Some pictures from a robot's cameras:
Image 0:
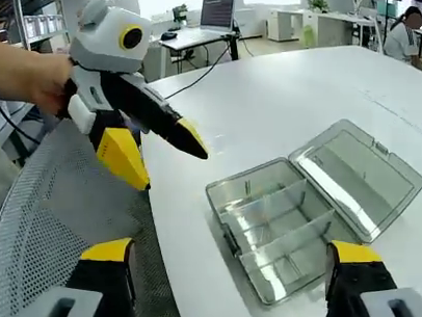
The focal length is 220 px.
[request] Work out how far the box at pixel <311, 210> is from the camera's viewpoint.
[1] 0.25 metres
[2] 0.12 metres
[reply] 1
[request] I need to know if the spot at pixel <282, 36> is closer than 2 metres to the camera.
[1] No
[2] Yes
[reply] 1
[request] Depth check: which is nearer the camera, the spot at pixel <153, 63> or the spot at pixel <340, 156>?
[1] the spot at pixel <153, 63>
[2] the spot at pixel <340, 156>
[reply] 2
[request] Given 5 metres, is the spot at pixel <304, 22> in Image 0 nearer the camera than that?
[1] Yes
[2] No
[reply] 1
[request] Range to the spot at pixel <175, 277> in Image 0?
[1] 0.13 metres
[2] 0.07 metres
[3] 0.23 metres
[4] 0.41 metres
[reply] 3
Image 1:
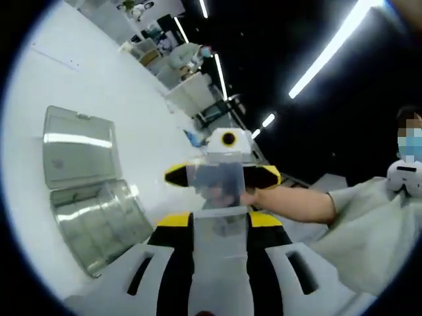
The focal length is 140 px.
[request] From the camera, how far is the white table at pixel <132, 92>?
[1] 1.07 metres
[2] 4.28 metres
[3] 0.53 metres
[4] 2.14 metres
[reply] 3
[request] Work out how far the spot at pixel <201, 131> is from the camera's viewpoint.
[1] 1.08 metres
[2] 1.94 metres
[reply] 2
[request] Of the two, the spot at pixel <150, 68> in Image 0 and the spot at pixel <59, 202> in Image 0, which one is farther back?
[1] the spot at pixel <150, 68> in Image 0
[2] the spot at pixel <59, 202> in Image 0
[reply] 1
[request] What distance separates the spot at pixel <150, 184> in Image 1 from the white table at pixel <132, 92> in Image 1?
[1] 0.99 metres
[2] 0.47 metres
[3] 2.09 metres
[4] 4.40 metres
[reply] 2
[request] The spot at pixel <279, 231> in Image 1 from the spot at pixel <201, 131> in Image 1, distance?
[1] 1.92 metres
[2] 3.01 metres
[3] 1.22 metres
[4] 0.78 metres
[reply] 1
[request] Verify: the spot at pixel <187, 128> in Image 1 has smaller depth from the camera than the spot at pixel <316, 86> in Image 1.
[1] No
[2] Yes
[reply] 2
